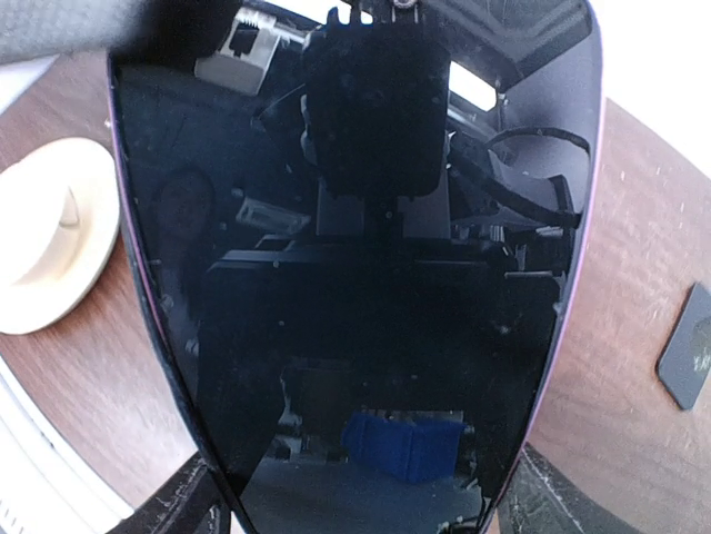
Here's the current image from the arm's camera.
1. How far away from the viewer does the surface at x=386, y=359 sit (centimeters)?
Somewhere near 7.5cm.
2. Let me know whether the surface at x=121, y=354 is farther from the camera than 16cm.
yes
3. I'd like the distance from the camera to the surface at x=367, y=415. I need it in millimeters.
It's roughly 78mm from the lens.
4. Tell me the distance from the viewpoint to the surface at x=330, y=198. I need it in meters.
0.067m from the camera.
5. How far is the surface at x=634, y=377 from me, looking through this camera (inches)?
That's 10.9in.
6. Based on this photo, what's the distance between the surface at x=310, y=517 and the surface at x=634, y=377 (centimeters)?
Just about 33.1cm.
